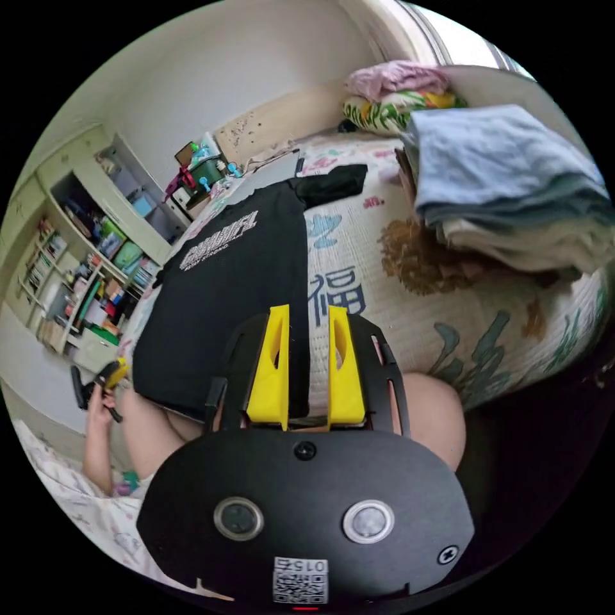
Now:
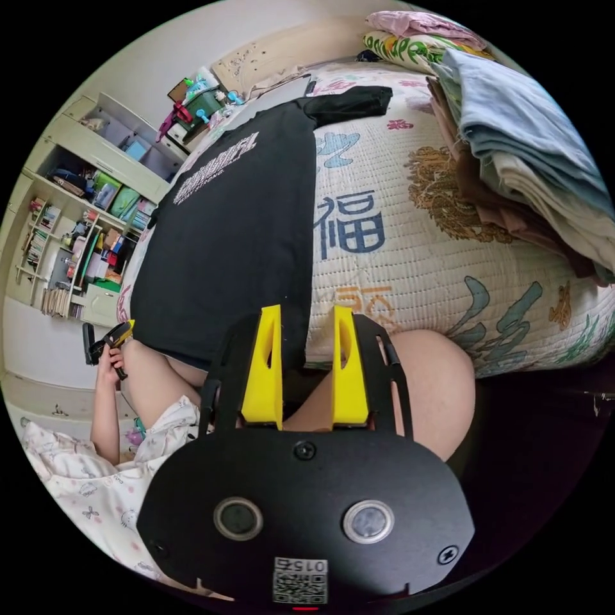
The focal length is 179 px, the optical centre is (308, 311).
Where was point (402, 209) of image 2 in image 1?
[377, 279]
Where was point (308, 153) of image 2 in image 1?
[300, 234]
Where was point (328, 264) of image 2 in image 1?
[321, 330]
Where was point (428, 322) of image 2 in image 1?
[409, 367]
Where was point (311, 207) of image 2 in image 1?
[305, 283]
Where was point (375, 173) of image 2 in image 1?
[355, 250]
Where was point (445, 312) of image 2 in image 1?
[422, 356]
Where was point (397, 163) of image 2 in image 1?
[372, 240]
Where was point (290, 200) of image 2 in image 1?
[288, 277]
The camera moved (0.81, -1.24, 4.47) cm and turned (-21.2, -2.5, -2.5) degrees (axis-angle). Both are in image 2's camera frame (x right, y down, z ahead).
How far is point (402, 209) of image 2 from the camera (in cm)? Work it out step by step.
Match in image 1: (377, 279)
Lens distortion: too large to triangulate
Estimated depth ≈ 18.6 cm
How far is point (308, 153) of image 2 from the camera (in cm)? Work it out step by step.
Match in image 1: (300, 234)
Lens distortion: too large to triangulate
Estimated depth ≈ 26.1 cm
